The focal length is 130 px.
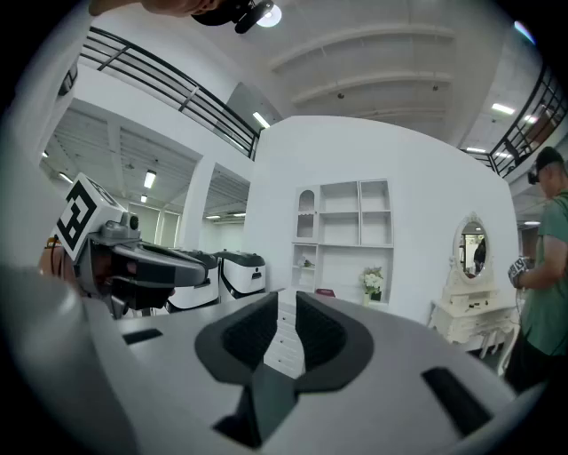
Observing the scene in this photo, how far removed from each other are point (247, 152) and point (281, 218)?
1.870m

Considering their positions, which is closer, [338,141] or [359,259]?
[359,259]

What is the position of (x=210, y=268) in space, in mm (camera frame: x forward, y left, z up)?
(1158, 725, -397)

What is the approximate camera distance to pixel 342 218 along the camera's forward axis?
1452 millimetres

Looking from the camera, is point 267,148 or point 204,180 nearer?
point 204,180

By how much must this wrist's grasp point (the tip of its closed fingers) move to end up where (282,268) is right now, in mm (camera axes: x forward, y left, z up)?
(1670, 42, -510)

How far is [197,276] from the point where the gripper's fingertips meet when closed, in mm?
101

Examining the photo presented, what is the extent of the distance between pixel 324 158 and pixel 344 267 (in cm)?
144.5

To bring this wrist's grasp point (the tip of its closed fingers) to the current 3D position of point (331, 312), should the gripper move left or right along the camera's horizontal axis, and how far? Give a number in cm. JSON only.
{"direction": "right", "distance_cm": 3.4}

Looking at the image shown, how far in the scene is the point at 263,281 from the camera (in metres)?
1.626

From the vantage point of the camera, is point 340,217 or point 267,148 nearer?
point 340,217

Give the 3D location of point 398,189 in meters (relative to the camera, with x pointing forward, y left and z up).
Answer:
(1.176, -1.210, 0.409)

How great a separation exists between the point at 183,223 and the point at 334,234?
6.419 ft

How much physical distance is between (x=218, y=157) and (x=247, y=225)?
1.234m

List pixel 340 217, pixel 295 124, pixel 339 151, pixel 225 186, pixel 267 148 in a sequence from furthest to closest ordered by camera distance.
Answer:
pixel 225 186 → pixel 267 148 → pixel 295 124 → pixel 339 151 → pixel 340 217

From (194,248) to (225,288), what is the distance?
752mm

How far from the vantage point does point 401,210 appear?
1134 millimetres

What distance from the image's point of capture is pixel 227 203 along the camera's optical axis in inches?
178.04

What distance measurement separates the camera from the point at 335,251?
1447 millimetres

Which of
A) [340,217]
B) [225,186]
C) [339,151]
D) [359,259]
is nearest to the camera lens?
[359,259]

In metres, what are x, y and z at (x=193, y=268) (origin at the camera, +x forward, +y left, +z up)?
(0.132, 0.106, -0.047)

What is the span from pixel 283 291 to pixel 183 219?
161.7 centimetres

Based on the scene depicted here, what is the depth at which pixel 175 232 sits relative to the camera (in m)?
5.119

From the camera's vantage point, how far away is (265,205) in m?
2.139

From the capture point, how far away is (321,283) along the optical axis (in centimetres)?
145.4

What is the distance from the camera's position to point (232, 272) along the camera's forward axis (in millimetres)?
1355

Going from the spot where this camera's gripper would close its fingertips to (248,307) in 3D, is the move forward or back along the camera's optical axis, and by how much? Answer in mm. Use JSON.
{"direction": "back", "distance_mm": 30}
